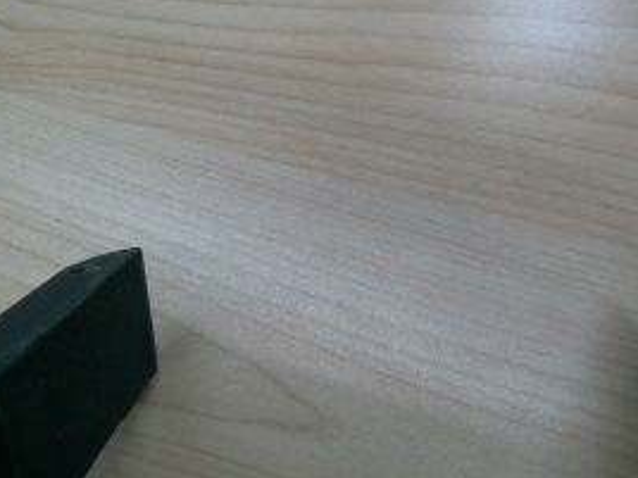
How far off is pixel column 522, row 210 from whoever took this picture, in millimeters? Approximately 106 mm.
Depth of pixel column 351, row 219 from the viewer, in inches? Approximately 4.3 in.
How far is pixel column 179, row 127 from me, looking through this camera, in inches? Approximately 4.8 in.
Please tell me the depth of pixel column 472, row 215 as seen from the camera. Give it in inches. Approximately 4.2 in.
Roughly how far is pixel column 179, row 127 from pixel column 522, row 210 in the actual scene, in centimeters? Approximately 7.9 cm.
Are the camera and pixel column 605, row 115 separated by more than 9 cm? Yes.
